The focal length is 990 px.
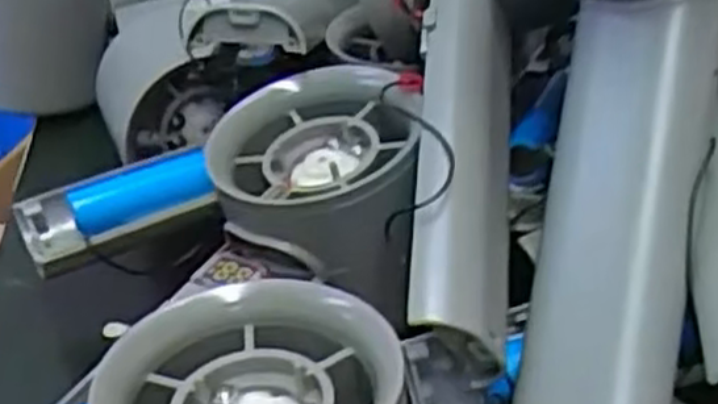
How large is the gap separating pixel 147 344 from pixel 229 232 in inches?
2.33

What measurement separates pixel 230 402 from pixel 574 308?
0.076 m

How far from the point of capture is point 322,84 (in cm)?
27.1

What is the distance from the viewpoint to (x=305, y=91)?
272 mm

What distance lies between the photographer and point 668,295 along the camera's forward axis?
0.207m

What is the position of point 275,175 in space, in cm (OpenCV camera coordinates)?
(-2.2, -0.7, 25.8)

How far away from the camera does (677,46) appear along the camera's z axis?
215 mm

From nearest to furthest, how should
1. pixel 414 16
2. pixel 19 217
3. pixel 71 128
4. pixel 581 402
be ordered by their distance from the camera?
pixel 581 402, pixel 414 16, pixel 19 217, pixel 71 128

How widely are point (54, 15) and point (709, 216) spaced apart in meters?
0.279

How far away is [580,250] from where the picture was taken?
21.6cm

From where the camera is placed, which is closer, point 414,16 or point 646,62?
point 646,62

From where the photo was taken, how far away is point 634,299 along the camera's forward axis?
0.205 m

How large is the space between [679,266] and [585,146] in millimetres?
33

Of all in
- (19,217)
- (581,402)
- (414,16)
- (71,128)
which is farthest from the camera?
(71,128)

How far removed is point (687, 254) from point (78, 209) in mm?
163

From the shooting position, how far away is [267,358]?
0.642ft

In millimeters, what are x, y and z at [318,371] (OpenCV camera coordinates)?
(-8, 33, 190)

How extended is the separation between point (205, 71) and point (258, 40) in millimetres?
32

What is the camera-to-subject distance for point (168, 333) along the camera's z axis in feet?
0.646

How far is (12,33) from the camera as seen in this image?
411 mm

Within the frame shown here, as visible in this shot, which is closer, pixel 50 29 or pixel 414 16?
pixel 414 16

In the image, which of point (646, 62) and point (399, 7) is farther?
point (399, 7)

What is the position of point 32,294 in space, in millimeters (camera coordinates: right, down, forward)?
(-98, 27, 293)
